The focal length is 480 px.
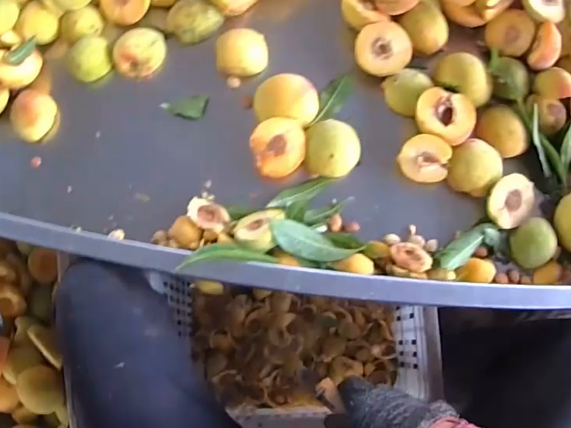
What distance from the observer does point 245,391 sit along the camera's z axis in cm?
71.6

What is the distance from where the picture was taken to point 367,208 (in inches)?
18.63

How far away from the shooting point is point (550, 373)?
42.0 cm

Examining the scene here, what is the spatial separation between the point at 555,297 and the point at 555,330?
51 mm

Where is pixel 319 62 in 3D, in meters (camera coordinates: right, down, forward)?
(0.046, -0.197, 0.600)

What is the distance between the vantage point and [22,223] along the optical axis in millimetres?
428

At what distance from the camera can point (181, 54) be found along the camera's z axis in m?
0.53

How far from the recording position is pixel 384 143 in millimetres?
489

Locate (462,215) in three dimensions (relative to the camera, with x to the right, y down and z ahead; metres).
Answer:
(0.184, 0.005, 0.474)

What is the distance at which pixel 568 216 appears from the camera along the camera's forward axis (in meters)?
0.44

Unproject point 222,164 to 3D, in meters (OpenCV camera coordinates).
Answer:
(-0.065, -0.050, 0.486)

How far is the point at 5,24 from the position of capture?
494mm

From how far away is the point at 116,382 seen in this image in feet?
1.26
